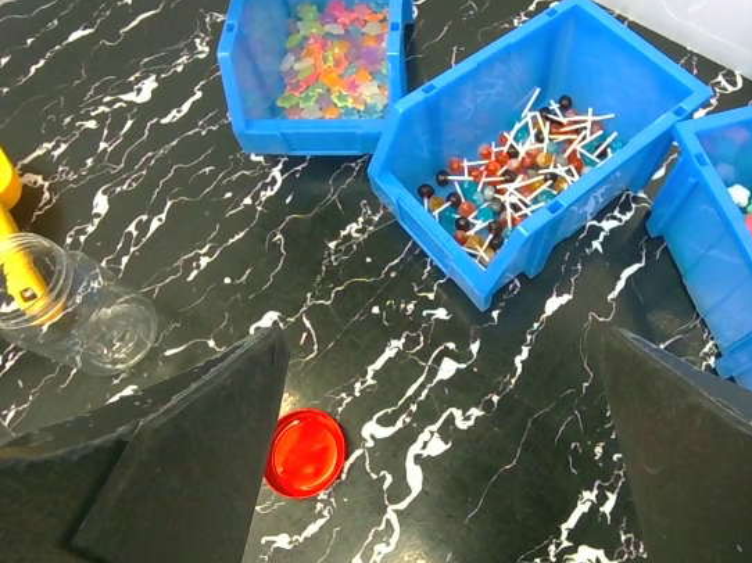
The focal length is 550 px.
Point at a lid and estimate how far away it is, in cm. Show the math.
Location: (307, 458)
Edge pixels: (297, 497), (318, 411)
Apparent size = sqrt((318 - 297)^2 + (497 - 411)^2) = 89 px
Real size: about 6.4 cm
Distance = focal length * real size / apparent size = 550 * 6.4 / 89 = 39.6 cm
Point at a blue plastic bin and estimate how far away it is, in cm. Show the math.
Location: (575, 49)
Edge pixels: (410, 234), (644, 42)
Apparent size = sqrt((644 - 410)^2 + (234 - 42)^2) = 303 px
Real size: about 25.1 cm
Distance = focal length * real size / apparent size = 550 * 25.1 / 303 = 45.6 cm
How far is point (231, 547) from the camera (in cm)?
11.2
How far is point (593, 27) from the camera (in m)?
0.47
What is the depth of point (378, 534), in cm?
39.5
